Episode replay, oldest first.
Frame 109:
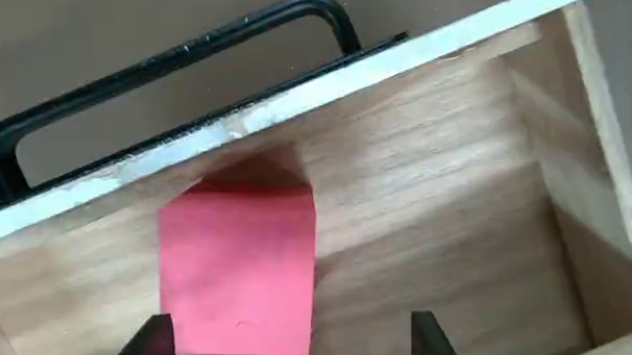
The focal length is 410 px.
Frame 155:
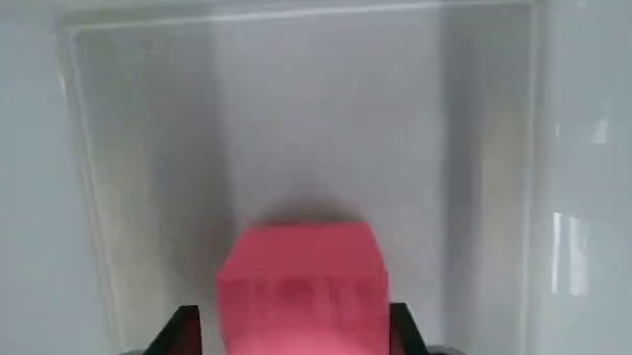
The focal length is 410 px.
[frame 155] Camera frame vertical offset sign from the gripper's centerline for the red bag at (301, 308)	up
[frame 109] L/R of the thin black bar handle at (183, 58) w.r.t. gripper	left
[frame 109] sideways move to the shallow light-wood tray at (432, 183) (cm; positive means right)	+7
